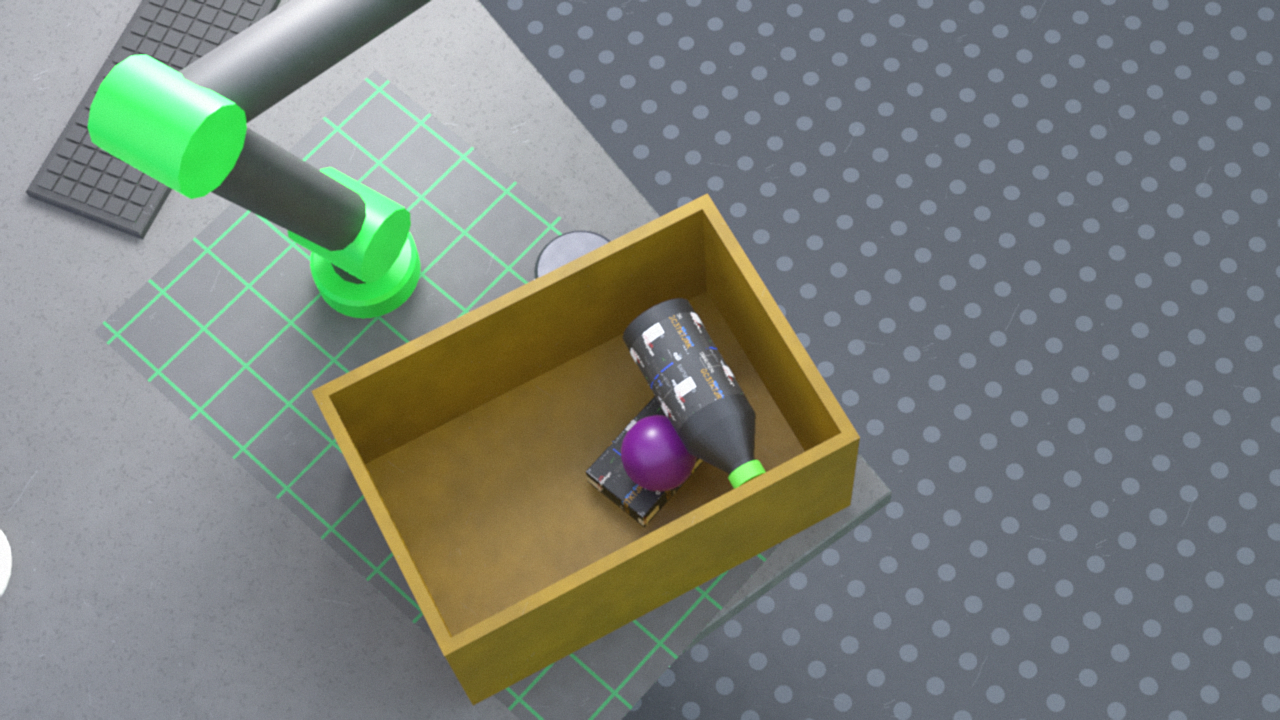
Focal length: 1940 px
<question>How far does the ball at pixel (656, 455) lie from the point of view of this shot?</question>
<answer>1.68 metres.</answer>
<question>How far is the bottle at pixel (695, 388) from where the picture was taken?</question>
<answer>1.65 metres.</answer>
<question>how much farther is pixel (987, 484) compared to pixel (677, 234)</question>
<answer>0.90 metres.</answer>
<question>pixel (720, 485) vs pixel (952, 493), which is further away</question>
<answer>Pixel (952, 493).</answer>
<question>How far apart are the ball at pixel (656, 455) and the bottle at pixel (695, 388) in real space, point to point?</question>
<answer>0.07 metres.</answer>
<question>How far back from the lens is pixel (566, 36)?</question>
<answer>2.92 metres.</answer>
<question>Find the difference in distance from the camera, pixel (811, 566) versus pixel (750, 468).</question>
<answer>0.93 metres.</answer>
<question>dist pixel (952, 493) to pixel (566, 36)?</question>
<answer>0.91 metres.</answer>
